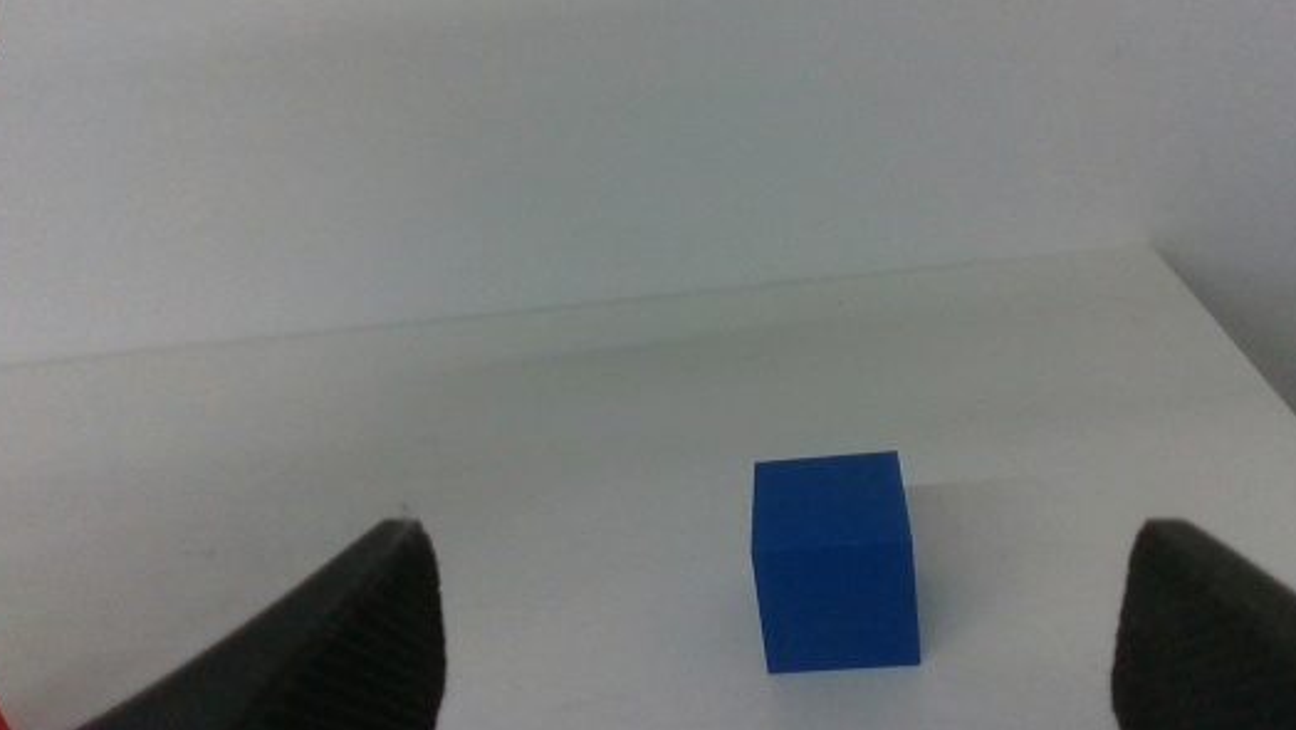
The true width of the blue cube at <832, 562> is 48 millimeters.
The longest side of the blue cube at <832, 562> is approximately 68 millimeters.
